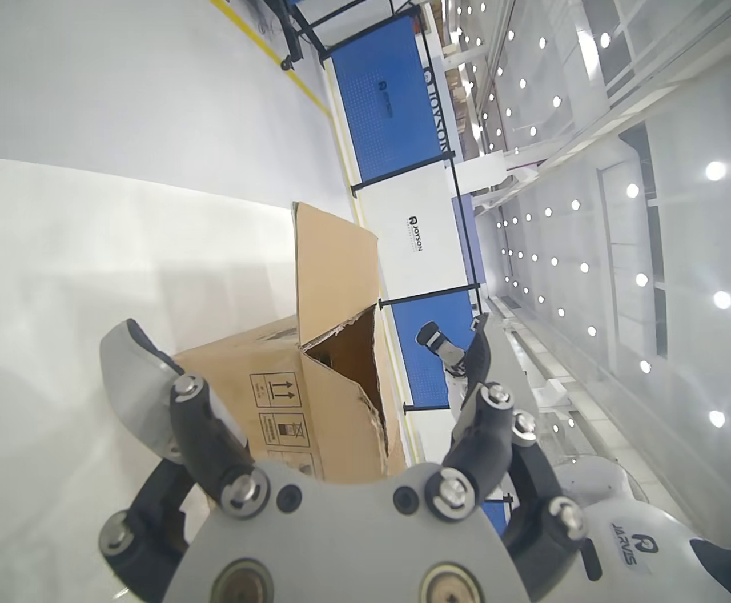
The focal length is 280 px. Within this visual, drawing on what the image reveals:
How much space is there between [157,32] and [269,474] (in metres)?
1.692

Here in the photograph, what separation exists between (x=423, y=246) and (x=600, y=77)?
3506 millimetres

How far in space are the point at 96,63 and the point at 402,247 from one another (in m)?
2.694

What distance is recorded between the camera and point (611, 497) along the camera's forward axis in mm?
464

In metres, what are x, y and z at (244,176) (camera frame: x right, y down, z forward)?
(-0.550, -0.679, 1.413)

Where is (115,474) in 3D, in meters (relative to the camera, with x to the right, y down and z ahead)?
(-0.188, 0.135, 0.205)

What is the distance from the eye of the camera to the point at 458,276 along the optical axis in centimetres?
296.5

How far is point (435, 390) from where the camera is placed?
3.350 m

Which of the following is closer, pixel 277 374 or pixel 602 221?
pixel 277 374

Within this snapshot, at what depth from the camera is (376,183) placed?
300.4 centimetres

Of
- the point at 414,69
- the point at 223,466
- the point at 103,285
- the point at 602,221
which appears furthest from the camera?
the point at 602,221

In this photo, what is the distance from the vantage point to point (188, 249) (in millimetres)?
324

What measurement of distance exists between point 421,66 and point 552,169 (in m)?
3.617

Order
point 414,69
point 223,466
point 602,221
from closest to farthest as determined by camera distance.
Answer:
point 223,466 → point 414,69 → point 602,221

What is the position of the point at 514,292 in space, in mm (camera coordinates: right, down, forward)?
(4065, -338, 6657)

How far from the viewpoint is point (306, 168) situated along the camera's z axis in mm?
2116

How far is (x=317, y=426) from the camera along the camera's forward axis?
9.24 inches

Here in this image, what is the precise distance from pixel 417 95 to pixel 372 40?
2.492ft

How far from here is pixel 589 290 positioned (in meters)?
5.028

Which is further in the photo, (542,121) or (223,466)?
(542,121)

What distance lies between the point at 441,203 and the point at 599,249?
3847mm

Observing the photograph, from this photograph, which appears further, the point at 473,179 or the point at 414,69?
the point at 473,179

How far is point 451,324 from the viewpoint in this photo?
122.58 inches
